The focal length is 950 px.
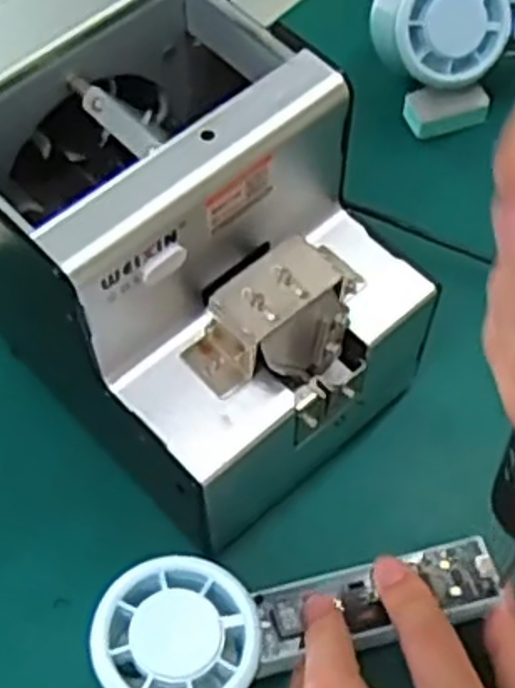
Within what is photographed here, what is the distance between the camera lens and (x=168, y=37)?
1.247 ft

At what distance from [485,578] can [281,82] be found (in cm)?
19.5

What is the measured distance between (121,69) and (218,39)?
0.04 metres

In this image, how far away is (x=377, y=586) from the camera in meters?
0.35

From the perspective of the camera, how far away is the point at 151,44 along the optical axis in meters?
0.38

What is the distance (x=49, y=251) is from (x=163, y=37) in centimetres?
12.5

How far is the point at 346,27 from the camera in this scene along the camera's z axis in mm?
567

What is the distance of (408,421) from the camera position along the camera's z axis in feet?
1.36

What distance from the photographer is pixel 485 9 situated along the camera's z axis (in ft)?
1.57

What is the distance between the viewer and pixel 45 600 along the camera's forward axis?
15.16 inches

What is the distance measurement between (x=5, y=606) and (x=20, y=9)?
0.23m

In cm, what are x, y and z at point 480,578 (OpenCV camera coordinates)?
(8.4, 8.9, 35.5)

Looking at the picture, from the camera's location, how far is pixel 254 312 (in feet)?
1.10

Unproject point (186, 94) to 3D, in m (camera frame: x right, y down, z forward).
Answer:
(-0.031, -0.106, 0.414)

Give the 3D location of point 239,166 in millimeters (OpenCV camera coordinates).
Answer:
(-6, -59, 322)

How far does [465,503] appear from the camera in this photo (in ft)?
1.31
